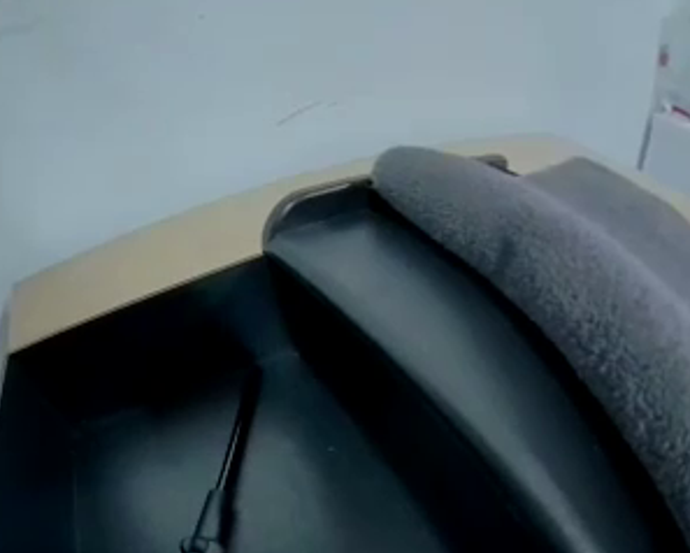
Measured from the camera, the farther of the surface at (42, 198) and the surface at (291, 63) is the surface at (291, 63).
The distance between the lens and the surface at (193, 159) is 13.3 in.
In this photo, of the surface at (468, 140) and the surface at (231, 82), the one closer to the camera is the surface at (231, 82).
Between the surface at (26, 247) and the surface at (221, 168), the one more in the foreground is the surface at (26, 247).
